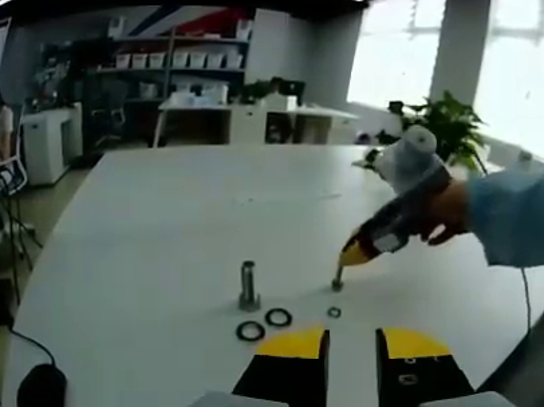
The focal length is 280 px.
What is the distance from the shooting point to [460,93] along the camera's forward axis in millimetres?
2242

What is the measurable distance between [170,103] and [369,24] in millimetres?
3249

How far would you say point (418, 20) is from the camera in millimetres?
2761

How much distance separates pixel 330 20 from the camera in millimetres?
4786

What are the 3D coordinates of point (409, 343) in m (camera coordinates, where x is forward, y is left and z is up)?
(0.083, -0.046, -0.050)

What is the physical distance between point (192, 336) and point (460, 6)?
348.8 cm

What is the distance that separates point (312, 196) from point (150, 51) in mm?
5430

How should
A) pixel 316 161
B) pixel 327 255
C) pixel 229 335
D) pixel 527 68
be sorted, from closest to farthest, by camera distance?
pixel 229 335
pixel 327 255
pixel 316 161
pixel 527 68

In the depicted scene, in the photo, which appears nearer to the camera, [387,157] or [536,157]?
[387,157]

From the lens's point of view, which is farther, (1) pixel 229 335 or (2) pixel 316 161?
(2) pixel 316 161

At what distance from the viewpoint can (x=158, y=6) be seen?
4.41 m

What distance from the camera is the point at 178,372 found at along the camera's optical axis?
0.26m

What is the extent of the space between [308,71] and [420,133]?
19.910 ft

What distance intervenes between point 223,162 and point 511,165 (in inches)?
90.88

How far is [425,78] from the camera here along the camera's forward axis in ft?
9.16

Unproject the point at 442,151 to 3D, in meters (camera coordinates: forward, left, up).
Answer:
(0.859, -0.590, 0.187)

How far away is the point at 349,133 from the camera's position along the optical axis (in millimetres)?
3306

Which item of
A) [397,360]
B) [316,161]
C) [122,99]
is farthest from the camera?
[122,99]

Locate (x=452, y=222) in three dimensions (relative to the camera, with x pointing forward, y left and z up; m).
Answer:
(0.290, -0.213, -0.024)

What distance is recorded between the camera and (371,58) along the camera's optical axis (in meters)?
3.73

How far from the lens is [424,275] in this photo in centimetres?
43.4

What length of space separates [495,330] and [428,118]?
87.7 centimetres

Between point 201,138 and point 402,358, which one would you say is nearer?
point 402,358
